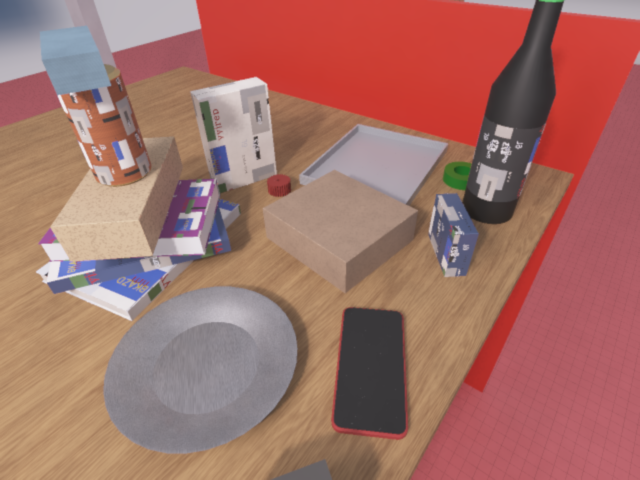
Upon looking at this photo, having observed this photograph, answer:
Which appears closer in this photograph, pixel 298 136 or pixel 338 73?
pixel 298 136

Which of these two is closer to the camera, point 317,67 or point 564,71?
point 564,71

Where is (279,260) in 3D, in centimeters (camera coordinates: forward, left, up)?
(54.8, 5.5, -2.8)

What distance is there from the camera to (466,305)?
480 mm

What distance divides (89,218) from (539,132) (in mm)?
542

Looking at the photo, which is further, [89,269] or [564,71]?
[564,71]

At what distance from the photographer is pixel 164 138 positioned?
57.1 cm

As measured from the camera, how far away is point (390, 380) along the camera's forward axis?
40.0 centimetres

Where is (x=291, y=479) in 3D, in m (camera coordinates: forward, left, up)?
(0.290, 0.021, -0.172)

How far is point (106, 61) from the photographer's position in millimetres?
2143

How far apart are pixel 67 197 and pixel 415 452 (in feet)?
2.157

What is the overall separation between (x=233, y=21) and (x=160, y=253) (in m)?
0.881

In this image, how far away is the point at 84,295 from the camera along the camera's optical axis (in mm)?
498

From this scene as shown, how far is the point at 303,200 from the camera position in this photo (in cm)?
56.1

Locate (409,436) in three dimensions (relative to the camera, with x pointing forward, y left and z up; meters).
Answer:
(0.366, -0.081, -0.179)

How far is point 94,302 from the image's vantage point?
0.497m

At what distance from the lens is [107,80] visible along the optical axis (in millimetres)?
383

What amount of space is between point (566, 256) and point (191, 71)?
5.546 feet

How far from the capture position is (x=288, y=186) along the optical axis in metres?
0.664

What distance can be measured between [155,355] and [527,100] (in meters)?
0.513

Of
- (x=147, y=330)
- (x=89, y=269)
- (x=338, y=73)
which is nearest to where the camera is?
(x=147, y=330)

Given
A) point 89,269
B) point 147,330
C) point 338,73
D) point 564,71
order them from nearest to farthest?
point 147,330, point 89,269, point 564,71, point 338,73

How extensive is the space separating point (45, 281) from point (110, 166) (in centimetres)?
19.8
